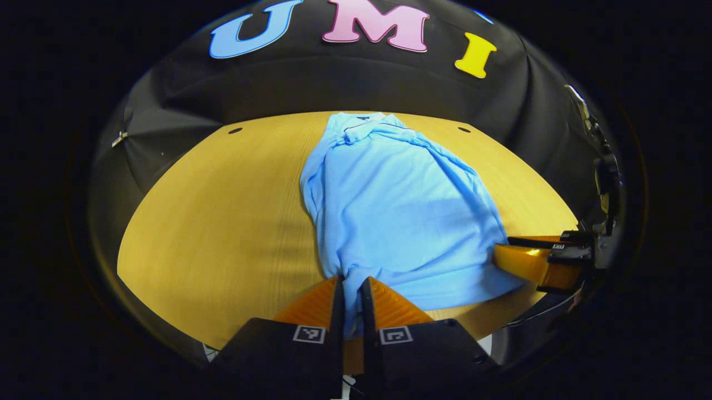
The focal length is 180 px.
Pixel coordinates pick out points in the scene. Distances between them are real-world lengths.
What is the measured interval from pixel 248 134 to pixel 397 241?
0.502 meters

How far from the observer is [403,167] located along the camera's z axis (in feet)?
0.910

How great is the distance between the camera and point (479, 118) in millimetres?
617

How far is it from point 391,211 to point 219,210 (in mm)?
231

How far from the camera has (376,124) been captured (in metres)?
0.383

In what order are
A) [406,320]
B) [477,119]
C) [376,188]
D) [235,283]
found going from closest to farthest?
[406,320] < [235,283] < [376,188] < [477,119]

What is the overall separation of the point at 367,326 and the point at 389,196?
0.176 meters

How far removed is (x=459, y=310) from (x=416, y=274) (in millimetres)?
64

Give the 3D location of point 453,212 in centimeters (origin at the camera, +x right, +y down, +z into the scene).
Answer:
(11.9, 1.3, 20.9)

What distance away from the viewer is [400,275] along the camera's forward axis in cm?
14.4

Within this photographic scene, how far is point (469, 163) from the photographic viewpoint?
330 mm

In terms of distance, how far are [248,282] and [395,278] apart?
135 millimetres

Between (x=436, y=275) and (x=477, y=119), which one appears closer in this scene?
(x=436, y=275)

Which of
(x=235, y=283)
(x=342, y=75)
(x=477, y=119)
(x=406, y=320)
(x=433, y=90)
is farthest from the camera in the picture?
(x=477, y=119)

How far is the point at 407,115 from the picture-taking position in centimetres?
59.4

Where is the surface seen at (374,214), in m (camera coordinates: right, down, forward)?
(0.017, 0.013, 0.202)

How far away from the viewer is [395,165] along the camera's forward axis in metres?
0.279

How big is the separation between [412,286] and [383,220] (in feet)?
0.284

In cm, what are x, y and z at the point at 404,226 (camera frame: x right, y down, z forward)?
(4.8, 2.8, 19.1)

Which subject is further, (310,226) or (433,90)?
(433,90)

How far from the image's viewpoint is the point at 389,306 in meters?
0.092

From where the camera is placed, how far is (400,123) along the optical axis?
0.450 meters

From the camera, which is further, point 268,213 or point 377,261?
point 268,213
